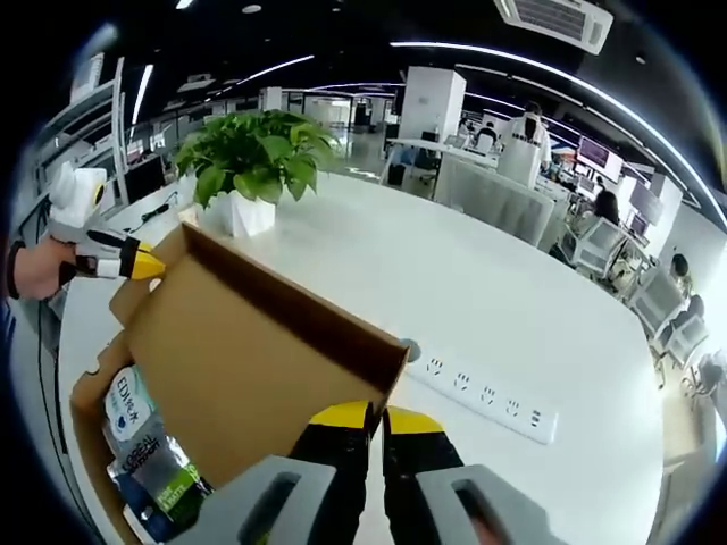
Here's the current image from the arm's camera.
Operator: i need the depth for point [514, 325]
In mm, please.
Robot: 371mm
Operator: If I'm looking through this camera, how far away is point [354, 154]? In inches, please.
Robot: 182.1in
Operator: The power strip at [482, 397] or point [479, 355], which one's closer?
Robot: the power strip at [482, 397]
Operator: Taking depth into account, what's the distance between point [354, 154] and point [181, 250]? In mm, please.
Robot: 5313mm
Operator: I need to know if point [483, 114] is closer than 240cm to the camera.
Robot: nope
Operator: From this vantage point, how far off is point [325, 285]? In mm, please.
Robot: 398mm
